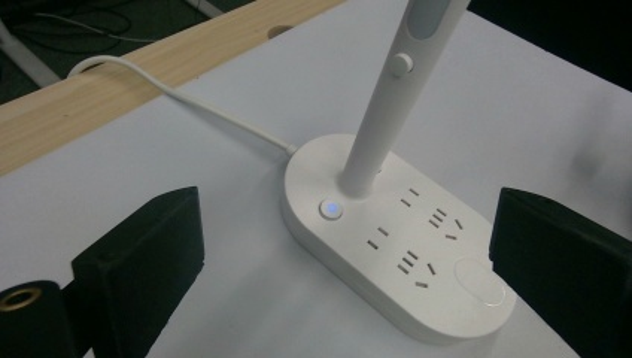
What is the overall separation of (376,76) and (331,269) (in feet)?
0.754

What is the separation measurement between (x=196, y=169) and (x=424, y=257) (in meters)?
0.183

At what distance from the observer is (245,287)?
0.215m

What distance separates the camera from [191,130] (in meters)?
0.280

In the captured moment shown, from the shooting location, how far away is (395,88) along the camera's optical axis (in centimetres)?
15.2

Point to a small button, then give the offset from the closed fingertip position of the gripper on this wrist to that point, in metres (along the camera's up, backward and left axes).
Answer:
[331,208], offset (-0.012, -0.107, -0.001)

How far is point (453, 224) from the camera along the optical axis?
232 mm

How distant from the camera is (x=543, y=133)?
352mm

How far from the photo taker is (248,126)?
0.272 m

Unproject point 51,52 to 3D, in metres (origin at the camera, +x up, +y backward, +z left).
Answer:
(0.516, -1.311, 1.081)

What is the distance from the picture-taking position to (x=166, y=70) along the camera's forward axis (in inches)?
13.64

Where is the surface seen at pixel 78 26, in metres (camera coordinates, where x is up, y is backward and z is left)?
(0.674, -1.411, 1.046)

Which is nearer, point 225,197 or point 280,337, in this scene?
point 280,337

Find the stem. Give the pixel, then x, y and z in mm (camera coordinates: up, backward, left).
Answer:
(380, 118), at (32, -169, -34)

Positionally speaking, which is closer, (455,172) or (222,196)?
(222,196)

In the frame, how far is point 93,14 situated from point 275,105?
163.5 cm

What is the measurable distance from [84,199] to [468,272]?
273mm

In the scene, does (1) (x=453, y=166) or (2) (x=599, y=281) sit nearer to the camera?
(2) (x=599, y=281)

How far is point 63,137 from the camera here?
28.1 cm

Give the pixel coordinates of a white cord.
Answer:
(185, 96)
